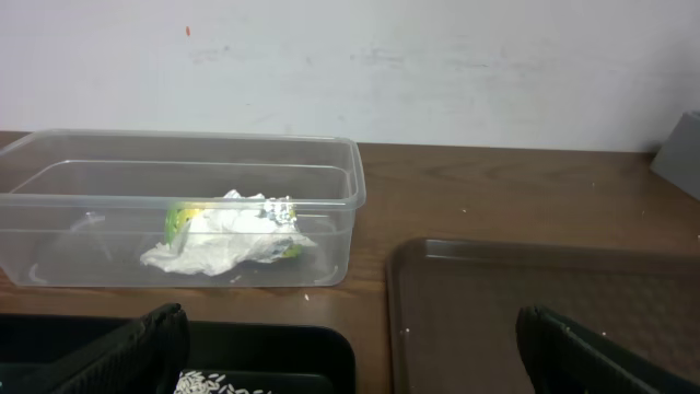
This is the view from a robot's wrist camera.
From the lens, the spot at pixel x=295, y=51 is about 54.4 cm away.
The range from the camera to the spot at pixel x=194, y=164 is 38.2 cm.
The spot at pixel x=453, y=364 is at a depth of 26.8 cm.
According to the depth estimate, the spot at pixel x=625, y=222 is 45.8 cm from the camera.
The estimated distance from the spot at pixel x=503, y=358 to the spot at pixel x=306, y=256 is 17.7 cm.
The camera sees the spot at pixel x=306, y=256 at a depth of 30.9 cm.
